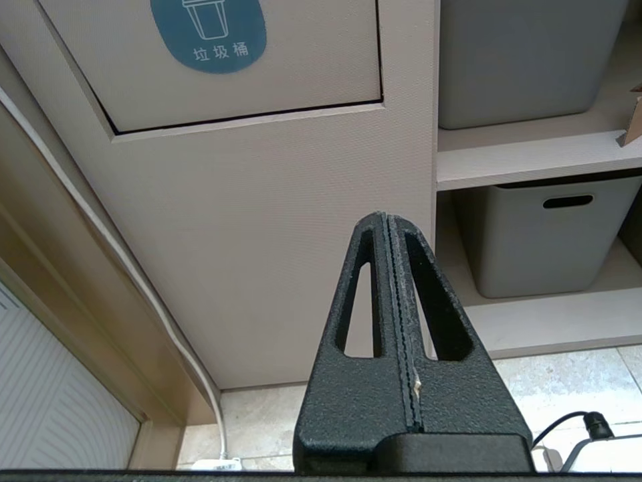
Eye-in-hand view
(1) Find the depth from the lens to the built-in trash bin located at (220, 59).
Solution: 44.5 cm.
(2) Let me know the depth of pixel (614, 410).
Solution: 71.3 cm.
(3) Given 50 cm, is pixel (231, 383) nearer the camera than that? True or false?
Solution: False.
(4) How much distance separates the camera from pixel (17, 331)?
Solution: 52.3 cm.
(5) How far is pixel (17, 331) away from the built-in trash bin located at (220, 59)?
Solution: 38.8 cm.
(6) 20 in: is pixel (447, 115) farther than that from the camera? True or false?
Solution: True.
